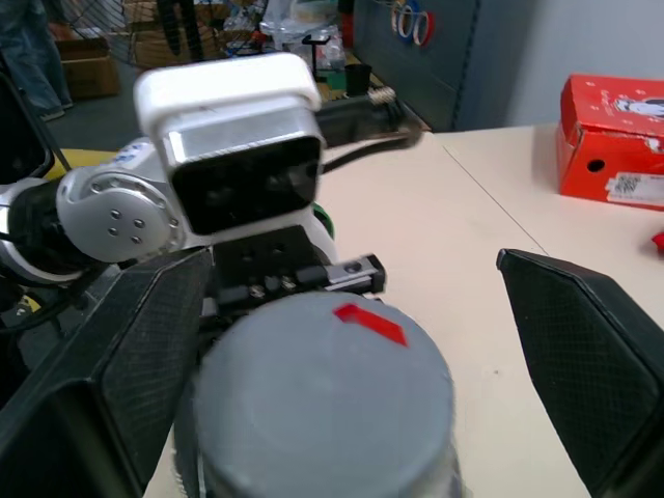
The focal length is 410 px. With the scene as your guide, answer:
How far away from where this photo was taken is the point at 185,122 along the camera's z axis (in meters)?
0.105

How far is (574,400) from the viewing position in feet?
0.230

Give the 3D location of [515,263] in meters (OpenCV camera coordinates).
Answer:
(0.045, 0.004, 0.095)

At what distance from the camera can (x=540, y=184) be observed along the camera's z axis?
19.58 inches

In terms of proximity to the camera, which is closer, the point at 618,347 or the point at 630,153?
the point at 618,347

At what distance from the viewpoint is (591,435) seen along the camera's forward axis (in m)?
0.066

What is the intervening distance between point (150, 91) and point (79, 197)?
0.429 feet

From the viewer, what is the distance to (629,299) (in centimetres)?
6.8

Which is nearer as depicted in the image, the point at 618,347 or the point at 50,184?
the point at 618,347

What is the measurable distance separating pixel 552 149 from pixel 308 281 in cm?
55.9

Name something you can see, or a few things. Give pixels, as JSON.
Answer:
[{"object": "lid", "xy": [323, 406]}]

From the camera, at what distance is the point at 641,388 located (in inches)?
2.23

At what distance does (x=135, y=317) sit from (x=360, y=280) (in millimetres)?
82

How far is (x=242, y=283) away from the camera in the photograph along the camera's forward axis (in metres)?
0.129

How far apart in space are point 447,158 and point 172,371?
535 millimetres

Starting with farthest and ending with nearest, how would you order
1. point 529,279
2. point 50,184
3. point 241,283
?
1. point 50,184
2. point 241,283
3. point 529,279

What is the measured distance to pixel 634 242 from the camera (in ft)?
1.343

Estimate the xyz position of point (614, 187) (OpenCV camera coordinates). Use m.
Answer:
(0.329, -0.066, 0.456)
